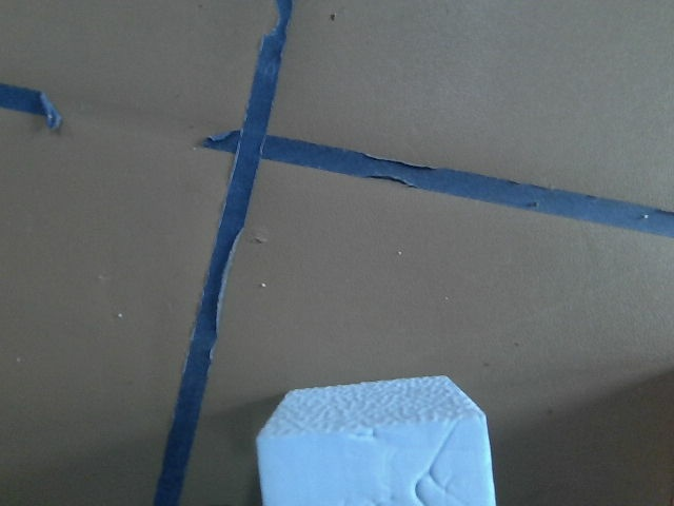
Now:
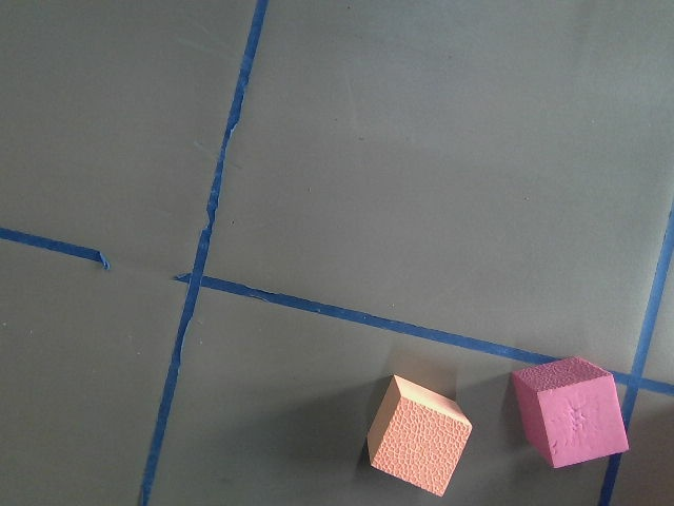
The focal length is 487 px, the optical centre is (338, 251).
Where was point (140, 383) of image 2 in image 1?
[124, 384]
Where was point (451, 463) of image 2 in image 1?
out of view
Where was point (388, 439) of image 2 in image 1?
out of view
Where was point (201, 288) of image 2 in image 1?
[264, 162]
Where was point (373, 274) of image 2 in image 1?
[656, 119]
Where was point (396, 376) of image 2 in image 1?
out of view
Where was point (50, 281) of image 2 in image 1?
out of view
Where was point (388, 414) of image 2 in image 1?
out of view
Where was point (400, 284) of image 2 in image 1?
out of view
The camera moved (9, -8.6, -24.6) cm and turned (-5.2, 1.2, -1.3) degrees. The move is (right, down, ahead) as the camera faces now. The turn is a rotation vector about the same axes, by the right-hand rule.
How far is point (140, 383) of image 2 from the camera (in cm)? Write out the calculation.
Match in image 1: (124, 384)
Lens distortion: small
Corrected for the turn = (124, 384) rotated by (5.2, -1.2, 1.3) degrees = (114, 334)
Parallax in y = 334 − 383 = -49 px
Pixels from centre = 334 − 251 = 83 px
Depth = (focal length × move down − pixels from centre × move ahead) ÷ parallax = (487 × (-8.6) − 83 × (-24.6)) ÷ (-49) = (-4188.2 − (-2041.8)) ÷ (-49) = -2146.4 ÷ (-49) = 43.8 cm
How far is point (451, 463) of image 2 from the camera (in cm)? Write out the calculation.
Match in image 1: out of view, so can't triangulate
Depth by eye ≈ 37.1 cm
